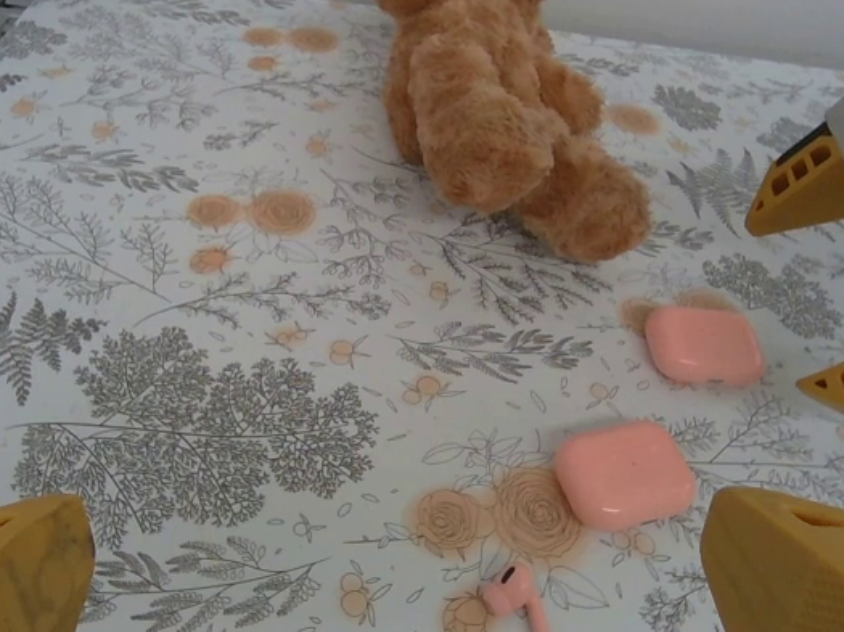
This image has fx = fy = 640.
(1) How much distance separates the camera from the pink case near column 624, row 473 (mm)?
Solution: ~278 mm
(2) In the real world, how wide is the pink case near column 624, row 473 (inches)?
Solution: ~1.6 in
